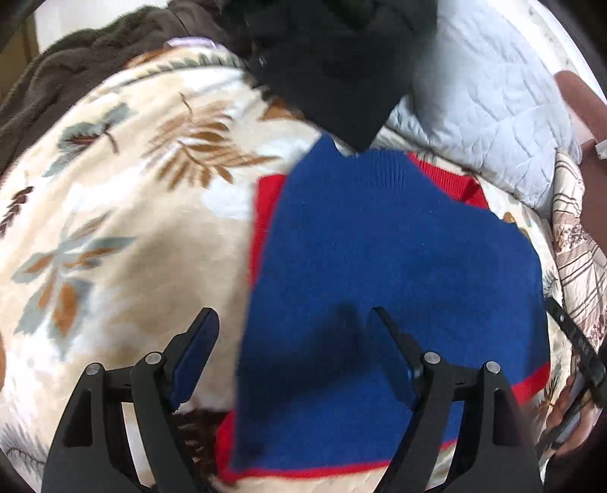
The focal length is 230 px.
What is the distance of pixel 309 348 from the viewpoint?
11.7cm

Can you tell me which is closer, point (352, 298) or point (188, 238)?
point (352, 298)

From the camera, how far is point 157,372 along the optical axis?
6.1cm

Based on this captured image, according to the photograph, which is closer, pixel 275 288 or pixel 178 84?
pixel 275 288

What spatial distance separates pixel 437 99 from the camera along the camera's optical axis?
0.222 m

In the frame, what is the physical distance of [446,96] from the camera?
0.210 meters

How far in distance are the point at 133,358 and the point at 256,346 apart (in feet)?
0.283

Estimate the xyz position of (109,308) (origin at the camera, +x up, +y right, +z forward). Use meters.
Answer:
(-0.042, -0.126, 0.120)

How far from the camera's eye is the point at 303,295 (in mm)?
128

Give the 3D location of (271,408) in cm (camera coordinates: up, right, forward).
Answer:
(-8.4, -1.1, 10.1)

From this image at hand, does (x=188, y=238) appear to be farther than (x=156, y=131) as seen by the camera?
No

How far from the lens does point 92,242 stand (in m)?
0.138

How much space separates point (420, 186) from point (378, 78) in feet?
0.448

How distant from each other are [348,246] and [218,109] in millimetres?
224

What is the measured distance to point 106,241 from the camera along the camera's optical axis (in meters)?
0.142

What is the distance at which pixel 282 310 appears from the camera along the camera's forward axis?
0.123m

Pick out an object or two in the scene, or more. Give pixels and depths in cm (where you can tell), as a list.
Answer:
- brown fuzzy blanket [76, 65]
- leaf-patterned blanket [133, 228]: 15.4 cm
- black garment [334, 68]: 20.4 cm

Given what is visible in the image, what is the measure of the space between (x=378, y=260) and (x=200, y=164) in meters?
0.174
